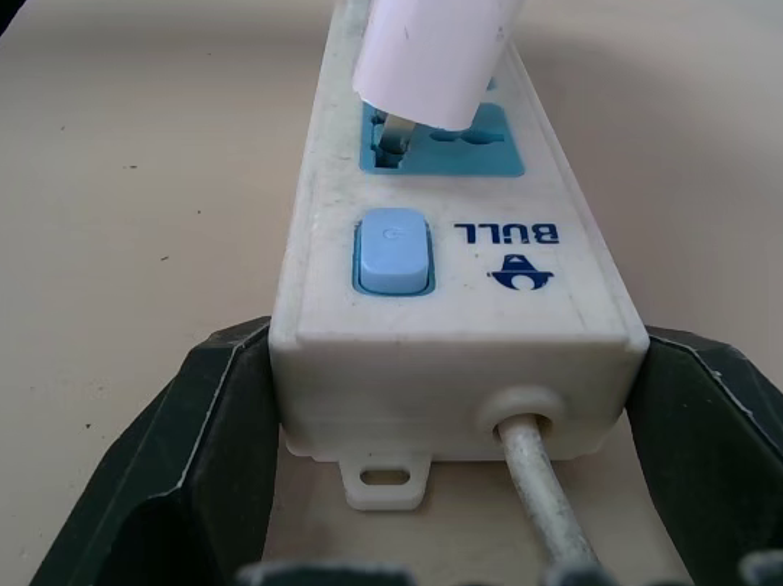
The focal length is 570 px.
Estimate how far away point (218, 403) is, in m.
0.066
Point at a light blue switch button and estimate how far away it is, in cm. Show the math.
Pixel: (393, 233)
Endpoints: (360, 251), (428, 251)
Apparent size = 428 − 360 = 68 px
True size ≈ 1.0 cm
Depth = focal length × true size ÷ apparent size = 570 × 1.0 ÷ 68 = 8.4 cm
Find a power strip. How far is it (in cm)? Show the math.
Pixel: (455, 302)
Endpoints: (290, 234), (629, 299)
Apparent size = √((629 − 290)² + (299 − 234)²) = 345 px
True size ≈ 5.3 cm
Depth = focal length × true size ÷ apparent size = 570 × 5.3 ÷ 345 = 8.8 cm
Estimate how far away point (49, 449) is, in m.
0.094
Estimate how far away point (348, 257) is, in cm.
8.8
